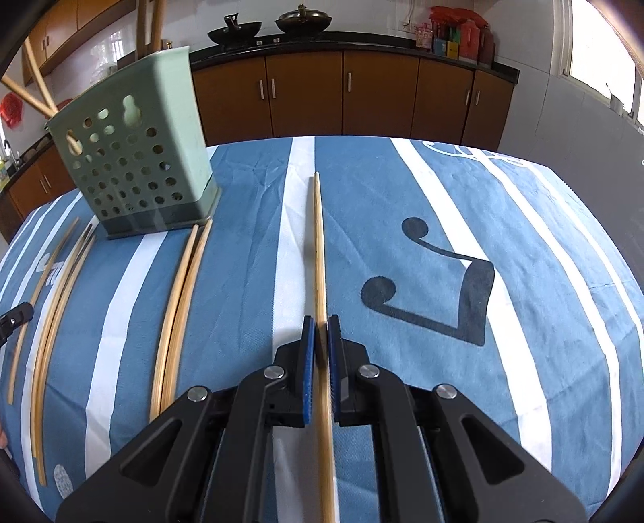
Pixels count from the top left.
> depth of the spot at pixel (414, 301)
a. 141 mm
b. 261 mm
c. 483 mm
a
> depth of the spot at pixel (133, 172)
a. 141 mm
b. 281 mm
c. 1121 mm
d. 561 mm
a
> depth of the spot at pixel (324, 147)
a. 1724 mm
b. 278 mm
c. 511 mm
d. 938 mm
b
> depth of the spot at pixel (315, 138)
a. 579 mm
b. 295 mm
b
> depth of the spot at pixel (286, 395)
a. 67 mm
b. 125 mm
a
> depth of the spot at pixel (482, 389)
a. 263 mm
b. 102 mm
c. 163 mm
b
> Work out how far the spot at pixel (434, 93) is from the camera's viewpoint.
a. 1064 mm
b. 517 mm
a
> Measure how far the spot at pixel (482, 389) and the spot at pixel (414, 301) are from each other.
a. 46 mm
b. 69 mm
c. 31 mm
b
